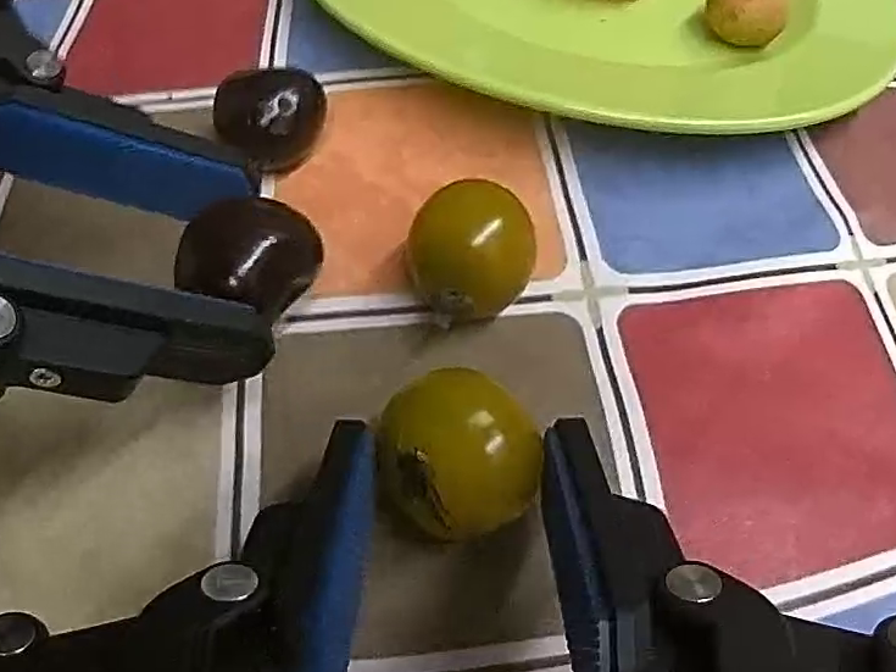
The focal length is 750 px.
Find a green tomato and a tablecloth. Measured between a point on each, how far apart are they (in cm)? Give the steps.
Green tomato: at (457, 453), depth ≈ 11.4 cm
Tablecloth: at (790, 410), depth ≈ 14.8 cm
Difference in the image plane ≈ 7.2 cm
Depth difference = 14.8 − 11.4 = 3.4 cm
Total distance = √(difference in the image plane² + depth difference²) = √(7.2² + 3.4²) = 8.0 cm
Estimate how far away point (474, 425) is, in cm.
11.6
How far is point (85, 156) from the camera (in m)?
0.126
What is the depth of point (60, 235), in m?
0.169
